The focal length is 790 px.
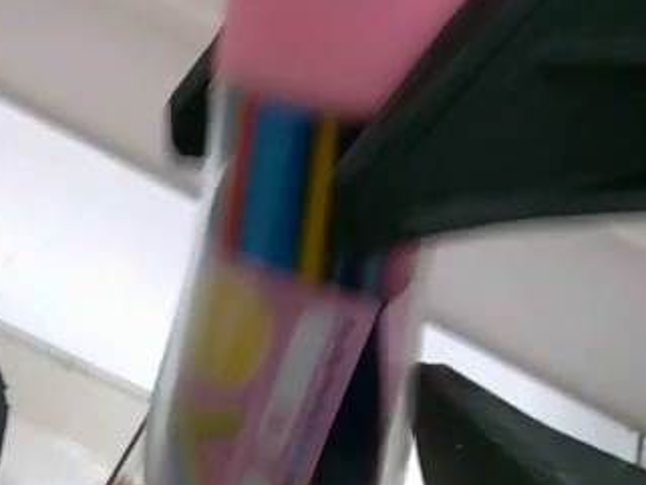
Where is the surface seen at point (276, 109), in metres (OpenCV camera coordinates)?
(-0.007, -0.018, 0.112)

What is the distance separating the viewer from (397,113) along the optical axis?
10.4 cm

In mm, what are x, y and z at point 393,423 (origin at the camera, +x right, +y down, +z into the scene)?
(11, 30, 130)

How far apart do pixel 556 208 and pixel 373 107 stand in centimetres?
3.2

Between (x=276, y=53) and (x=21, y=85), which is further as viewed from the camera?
(x=21, y=85)

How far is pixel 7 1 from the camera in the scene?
2.071 ft

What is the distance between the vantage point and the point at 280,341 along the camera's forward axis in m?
0.12

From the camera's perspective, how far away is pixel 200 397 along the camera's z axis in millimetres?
125

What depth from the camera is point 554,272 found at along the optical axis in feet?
1.97

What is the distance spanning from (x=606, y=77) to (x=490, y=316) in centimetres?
53.0

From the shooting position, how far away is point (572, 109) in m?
0.12

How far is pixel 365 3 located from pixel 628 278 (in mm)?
527

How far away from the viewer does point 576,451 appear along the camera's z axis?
0.10 metres

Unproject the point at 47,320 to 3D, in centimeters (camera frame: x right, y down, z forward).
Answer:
(-18.6, 5.3, 51.2)

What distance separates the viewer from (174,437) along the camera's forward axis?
13.0 centimetres

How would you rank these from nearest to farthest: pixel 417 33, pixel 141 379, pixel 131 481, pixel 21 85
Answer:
pixel 417 33, pixel 131 481, pixel 141 379, pixel 21 85

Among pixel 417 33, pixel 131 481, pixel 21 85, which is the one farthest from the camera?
pixel 21 85

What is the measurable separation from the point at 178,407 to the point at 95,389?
0.679 ft

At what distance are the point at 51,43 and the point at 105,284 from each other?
0.22m

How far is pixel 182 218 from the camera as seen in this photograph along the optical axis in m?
0.64

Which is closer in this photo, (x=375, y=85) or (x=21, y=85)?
(x=375, y=85)

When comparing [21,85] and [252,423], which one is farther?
[21,85]

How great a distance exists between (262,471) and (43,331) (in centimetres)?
42.0
